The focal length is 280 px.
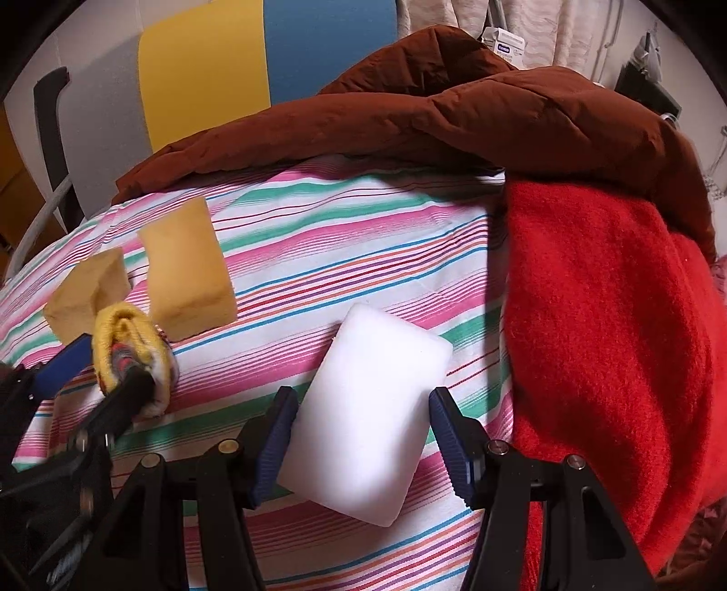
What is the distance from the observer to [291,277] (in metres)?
0.188

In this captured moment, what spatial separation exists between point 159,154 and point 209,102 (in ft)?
1.222

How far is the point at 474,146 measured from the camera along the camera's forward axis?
0.586 ft

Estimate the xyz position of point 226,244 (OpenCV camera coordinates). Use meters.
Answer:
(-0.108, -0.059, 0.199)

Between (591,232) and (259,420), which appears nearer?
(259,420)

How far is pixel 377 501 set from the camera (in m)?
0.096

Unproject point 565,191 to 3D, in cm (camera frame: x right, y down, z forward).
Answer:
(15.8, -9.9, 15.8)

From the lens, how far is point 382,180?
25.2cm

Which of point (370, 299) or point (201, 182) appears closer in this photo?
point (370, 299)

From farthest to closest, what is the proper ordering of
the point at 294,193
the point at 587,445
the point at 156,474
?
the point at 294,193 → the point at 587,445 → the point at 156,474

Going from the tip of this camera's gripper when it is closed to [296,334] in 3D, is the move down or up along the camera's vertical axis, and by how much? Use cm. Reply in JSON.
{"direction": "up", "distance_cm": 2.7}

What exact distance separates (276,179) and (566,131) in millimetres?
248

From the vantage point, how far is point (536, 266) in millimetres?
149

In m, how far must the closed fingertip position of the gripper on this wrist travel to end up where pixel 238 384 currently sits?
0.075

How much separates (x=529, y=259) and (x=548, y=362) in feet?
0.234

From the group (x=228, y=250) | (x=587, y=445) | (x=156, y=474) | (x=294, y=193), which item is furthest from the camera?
(x=294, y=193)

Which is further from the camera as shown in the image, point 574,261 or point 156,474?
point 574,261

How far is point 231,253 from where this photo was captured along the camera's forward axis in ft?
0.645

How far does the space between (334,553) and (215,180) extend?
0.335 metres

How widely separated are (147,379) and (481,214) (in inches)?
10.57

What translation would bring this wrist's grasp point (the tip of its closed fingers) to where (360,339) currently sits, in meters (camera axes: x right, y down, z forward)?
(-0.002, -0.027, 0.000)

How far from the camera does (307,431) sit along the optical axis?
107 mm

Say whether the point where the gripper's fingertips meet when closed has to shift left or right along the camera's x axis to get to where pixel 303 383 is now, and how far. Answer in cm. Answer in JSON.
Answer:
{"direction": "left", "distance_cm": 3.4}

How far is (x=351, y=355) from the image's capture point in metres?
0.125

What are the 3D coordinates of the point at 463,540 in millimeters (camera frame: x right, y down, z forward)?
(52, 114, 103)

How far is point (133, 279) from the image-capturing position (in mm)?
179

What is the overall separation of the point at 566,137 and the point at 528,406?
0.615 feet
